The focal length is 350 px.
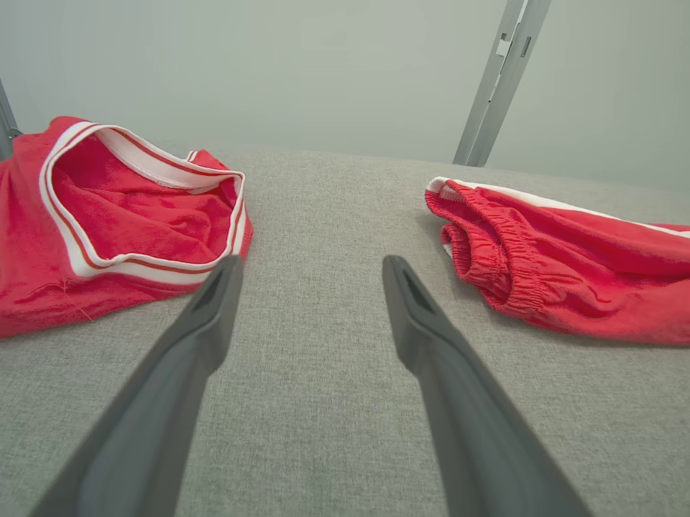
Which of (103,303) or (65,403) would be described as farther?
(103,303)

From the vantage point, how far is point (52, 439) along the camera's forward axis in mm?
147

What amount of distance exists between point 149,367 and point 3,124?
93.9 centimetres

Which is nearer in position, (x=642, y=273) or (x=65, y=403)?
(x=65, y=403)

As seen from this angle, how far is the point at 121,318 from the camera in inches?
7.75

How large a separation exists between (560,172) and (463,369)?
0.927 metres

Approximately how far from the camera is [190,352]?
7.0 centimetres

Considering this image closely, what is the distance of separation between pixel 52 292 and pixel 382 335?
192 mm

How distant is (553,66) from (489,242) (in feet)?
2.156

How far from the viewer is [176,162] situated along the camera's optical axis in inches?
9.76

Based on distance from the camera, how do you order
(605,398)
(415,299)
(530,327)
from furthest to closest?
(530,327) → (605,398) → (415,299)

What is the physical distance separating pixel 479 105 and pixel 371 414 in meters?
0.727

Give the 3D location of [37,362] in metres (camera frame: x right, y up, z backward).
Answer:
(-0.166, -0.057, -0.170)

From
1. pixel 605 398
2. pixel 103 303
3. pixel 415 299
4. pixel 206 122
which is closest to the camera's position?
pixel 415 299

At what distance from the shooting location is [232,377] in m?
0.185

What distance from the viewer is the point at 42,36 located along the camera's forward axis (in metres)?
0.564

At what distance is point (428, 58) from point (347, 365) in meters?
0.663

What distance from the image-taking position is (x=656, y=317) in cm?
23.8

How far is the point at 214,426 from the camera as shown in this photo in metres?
0.166

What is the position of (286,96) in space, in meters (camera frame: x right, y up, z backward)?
(-0.116, 0.326, -0.687)

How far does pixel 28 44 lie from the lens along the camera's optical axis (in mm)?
569

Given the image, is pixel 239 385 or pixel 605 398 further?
pixel 605 398

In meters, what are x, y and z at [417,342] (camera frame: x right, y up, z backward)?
(0.016, -0.019, -0.082)
